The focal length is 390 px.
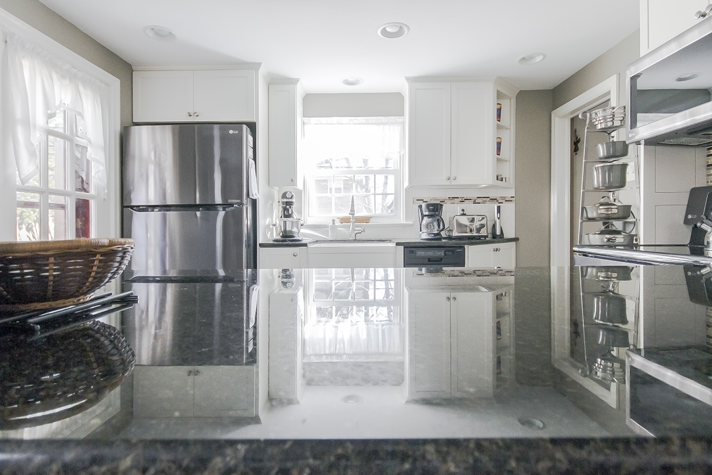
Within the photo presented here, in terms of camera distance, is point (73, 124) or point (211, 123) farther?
point (211, 123)

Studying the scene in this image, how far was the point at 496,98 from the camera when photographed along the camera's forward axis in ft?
12.2

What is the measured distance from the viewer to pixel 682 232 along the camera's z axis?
2141 millimetres

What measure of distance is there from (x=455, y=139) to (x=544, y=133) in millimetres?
1066

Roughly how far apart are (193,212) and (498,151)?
2.80 meters

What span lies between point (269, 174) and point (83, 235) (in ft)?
4.98

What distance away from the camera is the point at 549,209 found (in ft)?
12.9

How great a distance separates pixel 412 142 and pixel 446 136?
1.01ft

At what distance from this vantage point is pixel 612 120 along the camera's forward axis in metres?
2.50

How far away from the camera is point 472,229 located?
363cm

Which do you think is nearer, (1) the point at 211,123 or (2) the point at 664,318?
(2) the point at 664,318

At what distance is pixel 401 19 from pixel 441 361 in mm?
2734

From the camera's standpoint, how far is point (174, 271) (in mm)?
1132

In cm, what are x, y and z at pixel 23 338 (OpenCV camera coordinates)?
(-33, 10, 39)

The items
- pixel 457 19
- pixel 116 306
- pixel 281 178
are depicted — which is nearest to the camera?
pixel 116 306

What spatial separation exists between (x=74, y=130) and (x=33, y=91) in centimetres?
41

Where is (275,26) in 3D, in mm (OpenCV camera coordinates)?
(-555, -1452, 2660)

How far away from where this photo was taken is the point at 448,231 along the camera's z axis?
12.8 feet

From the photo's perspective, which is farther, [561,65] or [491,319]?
[561,65]

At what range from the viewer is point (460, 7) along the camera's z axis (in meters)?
2.41

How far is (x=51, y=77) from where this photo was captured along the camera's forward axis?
2489 millimetres

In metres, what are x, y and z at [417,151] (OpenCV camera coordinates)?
(0.57, -0.80, 3.62)

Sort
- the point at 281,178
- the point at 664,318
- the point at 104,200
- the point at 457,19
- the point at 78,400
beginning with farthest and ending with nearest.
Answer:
the point at 281,178
the point at 104,200
the point at 457,19
the point at 664,318
the point at 78,400
